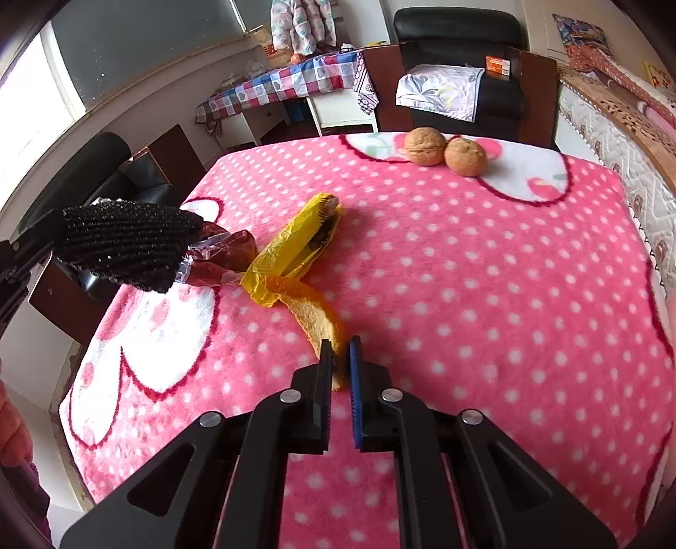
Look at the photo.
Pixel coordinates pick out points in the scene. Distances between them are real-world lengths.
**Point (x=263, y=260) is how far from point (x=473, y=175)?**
About 18.0 cm apart.

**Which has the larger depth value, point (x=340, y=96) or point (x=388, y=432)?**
Point (x=340, y=96), by depth.

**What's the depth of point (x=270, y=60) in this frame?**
Its depth is about 127.7 cm.

